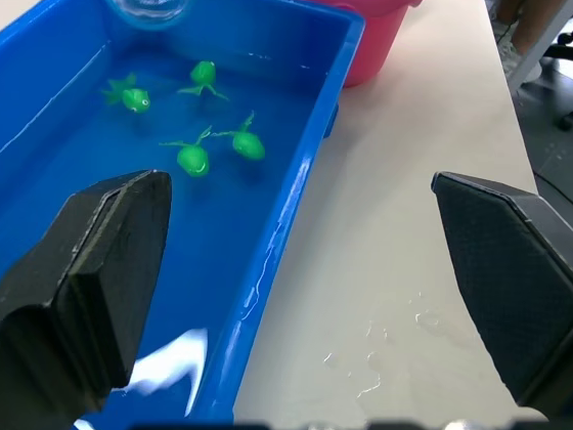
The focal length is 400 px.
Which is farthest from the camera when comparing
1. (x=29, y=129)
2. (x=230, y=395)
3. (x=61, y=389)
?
(x=29, y=129)

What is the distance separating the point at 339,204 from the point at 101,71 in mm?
200

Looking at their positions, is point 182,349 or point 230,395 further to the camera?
point 182,349

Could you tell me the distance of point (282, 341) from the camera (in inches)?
8.23

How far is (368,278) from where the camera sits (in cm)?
23.6

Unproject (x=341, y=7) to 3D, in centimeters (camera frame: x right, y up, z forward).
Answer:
(3.7, 14.1, 26.8)

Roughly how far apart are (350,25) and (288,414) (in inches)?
9.03

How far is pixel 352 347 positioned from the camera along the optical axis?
211 mm

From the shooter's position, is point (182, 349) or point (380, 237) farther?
point (380, 237)

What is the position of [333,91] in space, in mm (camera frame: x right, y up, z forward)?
(25, 68, 219)

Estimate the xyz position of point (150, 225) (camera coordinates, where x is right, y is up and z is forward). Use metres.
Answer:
(-0.028, -0.002, 0.083)

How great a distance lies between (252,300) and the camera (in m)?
0.144

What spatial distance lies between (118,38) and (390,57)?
0.240 m

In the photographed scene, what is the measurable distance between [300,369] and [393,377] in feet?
0.156

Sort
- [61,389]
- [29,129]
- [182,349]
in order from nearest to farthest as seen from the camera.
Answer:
[61,389]
[182,349]
[29,129]

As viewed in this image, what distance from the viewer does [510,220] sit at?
71 millimetres

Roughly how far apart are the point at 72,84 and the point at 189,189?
11.7 centimetres

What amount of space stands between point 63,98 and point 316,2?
0.182m

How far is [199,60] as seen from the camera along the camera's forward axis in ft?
0.994

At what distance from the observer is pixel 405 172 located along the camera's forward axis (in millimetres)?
291

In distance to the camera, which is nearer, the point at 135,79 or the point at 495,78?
the point at 135,79

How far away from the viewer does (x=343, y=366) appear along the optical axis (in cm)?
20.5

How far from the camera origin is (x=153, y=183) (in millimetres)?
85
